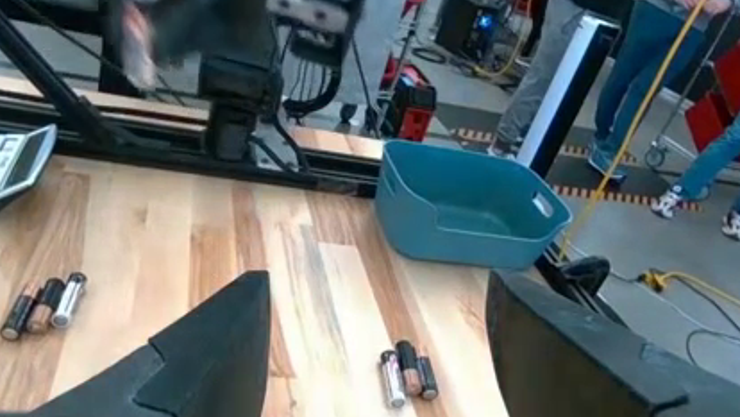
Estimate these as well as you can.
- To drag the blue bin at (469, 212) across to the silver battery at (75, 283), does it go up or down in the image?
- Down
- Would a finger opening of 40 centimeters be wide enough for the blue bin at (469, 212)? Yes or no?
- Yes
- Tell me: is the blue bin at (469, 212) closer to or farther from the camera than the silver battery?
- Farther
- Determine if the blue bin at (469, 212) sits right or left of the silver battery in the picture.
- Right
